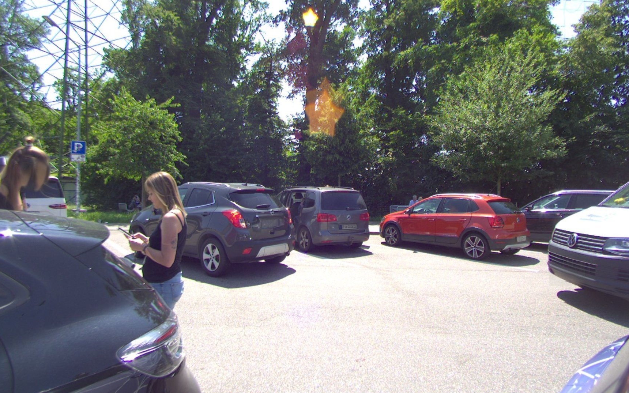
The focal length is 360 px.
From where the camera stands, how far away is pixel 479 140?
62.6ft

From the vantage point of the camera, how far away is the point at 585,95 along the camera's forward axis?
2178 cm

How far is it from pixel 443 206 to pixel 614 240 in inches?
184

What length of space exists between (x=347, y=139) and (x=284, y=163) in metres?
10.0

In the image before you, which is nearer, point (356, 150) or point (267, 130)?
point (356, 150)

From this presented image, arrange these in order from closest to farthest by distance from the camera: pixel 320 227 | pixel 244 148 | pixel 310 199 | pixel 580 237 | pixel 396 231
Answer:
1. pixel 580 237
2. pixel 320 227
3. pixel 310 199
4. pixel 396 231
5. pixel 244 148

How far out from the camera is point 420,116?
2695cm

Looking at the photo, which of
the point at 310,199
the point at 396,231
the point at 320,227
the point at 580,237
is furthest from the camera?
the point at 396,231

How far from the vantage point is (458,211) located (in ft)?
29.3

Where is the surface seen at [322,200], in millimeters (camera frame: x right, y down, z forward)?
(190, 83, 8919)

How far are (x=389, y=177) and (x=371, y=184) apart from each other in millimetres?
1304

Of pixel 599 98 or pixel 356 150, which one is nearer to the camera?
pixel 356 150

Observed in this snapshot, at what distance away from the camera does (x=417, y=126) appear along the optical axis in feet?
89.7

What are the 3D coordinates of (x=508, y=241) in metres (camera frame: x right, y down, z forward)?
(4.26, 0.95, 8.19)

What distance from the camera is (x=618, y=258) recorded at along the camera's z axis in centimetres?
454

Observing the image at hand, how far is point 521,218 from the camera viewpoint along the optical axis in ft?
27.9

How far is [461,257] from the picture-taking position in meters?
8.55

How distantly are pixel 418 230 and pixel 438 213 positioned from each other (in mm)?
731

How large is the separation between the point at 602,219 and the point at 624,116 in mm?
20471

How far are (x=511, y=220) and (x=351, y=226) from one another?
3532 millimetres

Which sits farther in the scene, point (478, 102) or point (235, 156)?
point (235, 156)

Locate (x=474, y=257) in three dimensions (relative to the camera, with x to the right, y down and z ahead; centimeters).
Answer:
(365, 134, 854)

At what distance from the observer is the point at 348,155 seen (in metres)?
19.1
